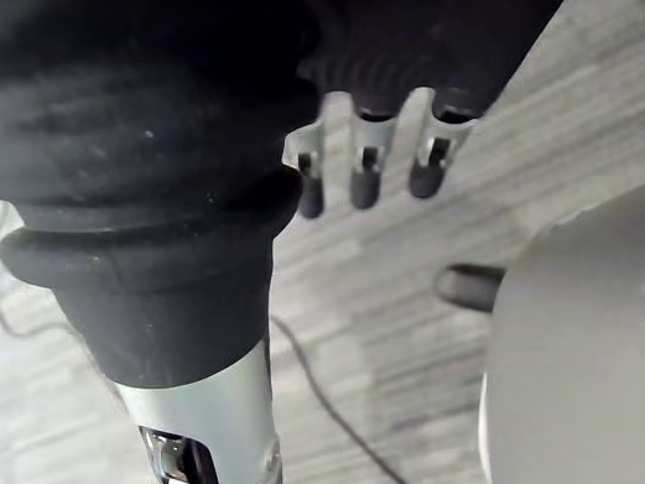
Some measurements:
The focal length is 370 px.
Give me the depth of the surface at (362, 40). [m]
I'd estimate 0.064 meters.
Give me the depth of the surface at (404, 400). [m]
I'd estimate 0.604 meters.
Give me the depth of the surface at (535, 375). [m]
I'd estimate 0.154 meters.
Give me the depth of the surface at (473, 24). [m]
I'd estimate 0.066 meters.
